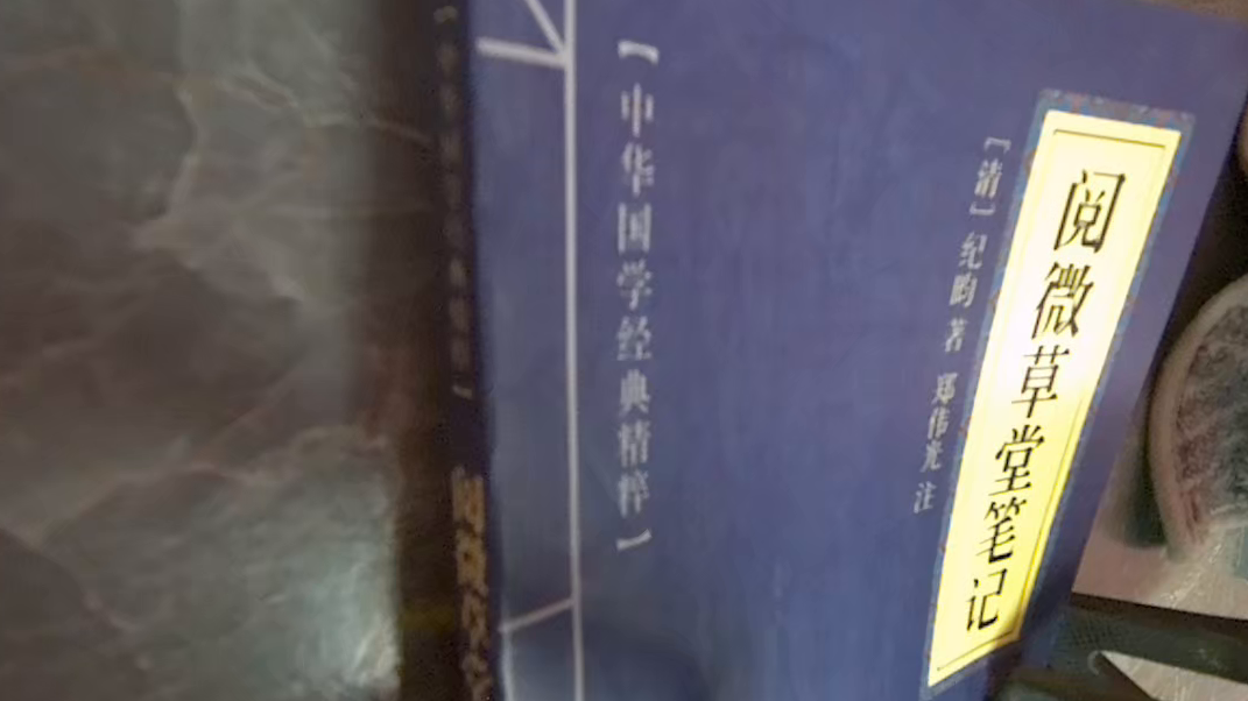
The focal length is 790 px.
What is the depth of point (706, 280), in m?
0.088
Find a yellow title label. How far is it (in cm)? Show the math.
Position in the image: (1099, 175)
Edges: (948, 677), (1115, 120)
Size in the image = √((1115 − 948)² + (677 − 120)²) = 581 px
Actual size ≈ 9.5 cm
Distance = focal length × actual size / size in the image = 790 × 9.5 / 581 = 12.9 cm
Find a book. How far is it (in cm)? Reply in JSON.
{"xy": [834, 169], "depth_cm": 9.4}
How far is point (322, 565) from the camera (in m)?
0.080
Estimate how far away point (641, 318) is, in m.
0.085
